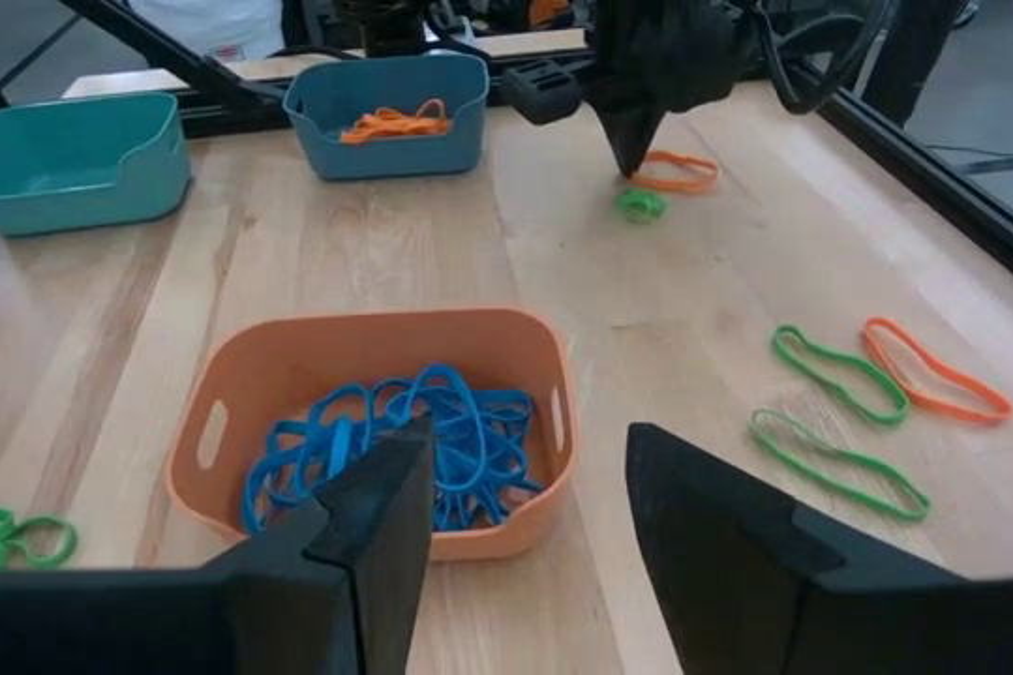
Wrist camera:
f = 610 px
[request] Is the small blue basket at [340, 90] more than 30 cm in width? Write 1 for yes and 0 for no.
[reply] 0
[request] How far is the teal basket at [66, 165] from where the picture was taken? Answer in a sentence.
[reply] From where the picture was taken, the teal basket at [66, 165] is about 49.6 cm away.
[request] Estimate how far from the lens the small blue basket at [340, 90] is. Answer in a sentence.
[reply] The z-distance from the camera to the small blue basket at [340, 90] is 51.5 cm.
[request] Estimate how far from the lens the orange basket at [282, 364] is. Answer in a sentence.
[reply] Seen from the camera, the orange basket at [282, 364] lies at a depth of 29.1 cm.
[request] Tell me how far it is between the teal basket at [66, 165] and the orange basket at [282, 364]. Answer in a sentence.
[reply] The 3D distance between the teal basket at [66, 165] and the orange basket at [282, 364] comes to 35.5 cm.
